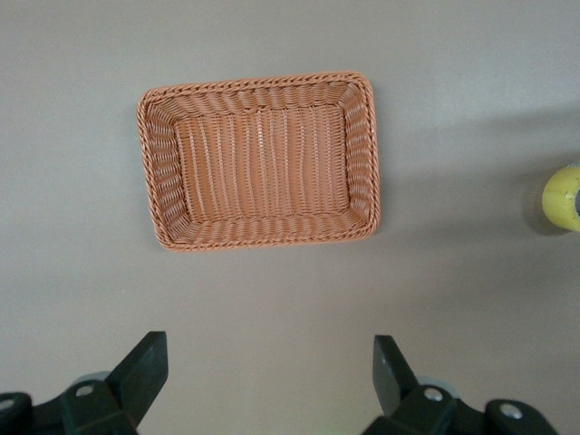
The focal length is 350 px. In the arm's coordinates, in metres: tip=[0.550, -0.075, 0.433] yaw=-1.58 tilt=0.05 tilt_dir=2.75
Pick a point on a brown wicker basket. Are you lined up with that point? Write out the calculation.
Brown wicker basket: at (256, 162)
Going straight down, the gripper lands at: (291, 227)
Gap right in the picture ~ -0.054 m
Gap up in the picture ~ 0.104 m
Picture right, in the arm's axes = (cos(yaw), sin(yaw)) = (cos(-1.58), sin(-1.58)) = (-0.009, -1.000)
Picture up, in the arm's axes = (-sin(yaw), cos(yaw)) = (1.000, -0.009)
Move = gap right * picture right + gap up * picture up = -0.054 * (-0.009, -1.000) + 0.104 * (1.000, -0.009) = (0.104, 0.053) m
Goal = tip + move = (0.550, -0.075) + (0.104, 0.053) = (0.654, -0.022) m
Distance to move = sqrt(0.104**2 + 0.053**2) = 0.117 m
Lined up (within 0.02 m)? 0.117 >= 0.02, so no
